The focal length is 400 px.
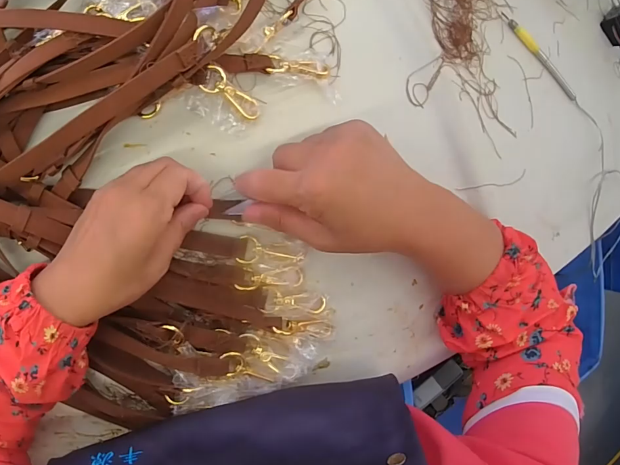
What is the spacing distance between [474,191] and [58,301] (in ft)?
1.165

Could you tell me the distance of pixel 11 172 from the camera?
0.241 meters

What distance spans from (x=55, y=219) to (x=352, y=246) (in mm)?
218

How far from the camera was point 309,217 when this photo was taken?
0.269 m

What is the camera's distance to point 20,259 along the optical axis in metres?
0.275

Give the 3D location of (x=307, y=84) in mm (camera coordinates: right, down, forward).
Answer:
(3, -121, 319)

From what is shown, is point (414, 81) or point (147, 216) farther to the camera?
point (414, 81)

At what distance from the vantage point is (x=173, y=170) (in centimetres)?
25.5

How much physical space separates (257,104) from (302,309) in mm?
167

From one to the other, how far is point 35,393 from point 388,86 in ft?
1.212

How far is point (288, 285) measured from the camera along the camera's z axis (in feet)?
1.035

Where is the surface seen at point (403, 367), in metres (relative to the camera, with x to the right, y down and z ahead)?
(0.093, 0.123, 0.356)

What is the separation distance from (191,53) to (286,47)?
0.297 ft

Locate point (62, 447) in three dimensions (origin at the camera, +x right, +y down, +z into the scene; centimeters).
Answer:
(-20.7, 20.8, 28.2)

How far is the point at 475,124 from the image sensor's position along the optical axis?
353 millimetres

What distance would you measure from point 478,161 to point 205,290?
27.1 cm

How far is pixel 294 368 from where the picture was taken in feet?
0.994

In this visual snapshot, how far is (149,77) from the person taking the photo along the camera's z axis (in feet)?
0.808

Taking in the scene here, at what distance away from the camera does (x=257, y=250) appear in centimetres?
31.4
